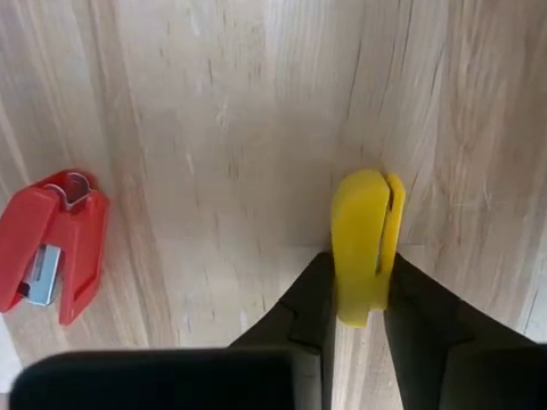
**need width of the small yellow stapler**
0.016 meters

